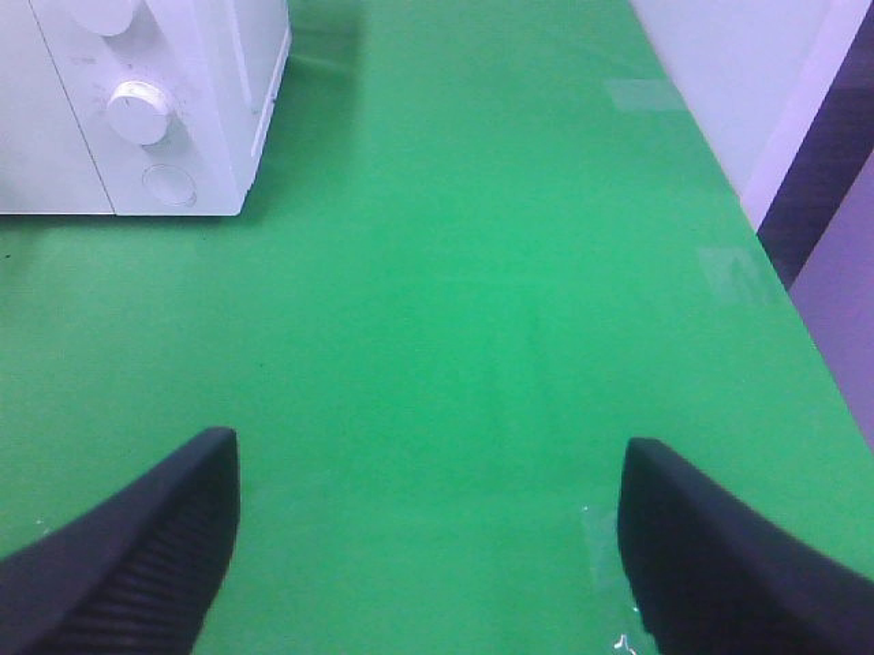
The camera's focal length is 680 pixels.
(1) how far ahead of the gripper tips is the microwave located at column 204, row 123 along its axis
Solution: Roughly 0.365 metres ahead of the tips.
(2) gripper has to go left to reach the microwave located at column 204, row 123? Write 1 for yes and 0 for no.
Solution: 1
